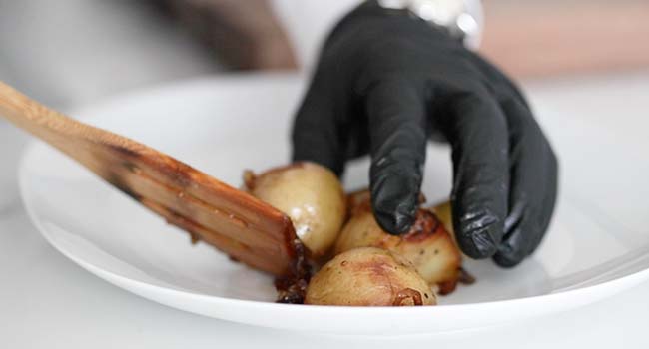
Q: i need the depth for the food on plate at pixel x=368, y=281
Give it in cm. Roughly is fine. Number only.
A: 42
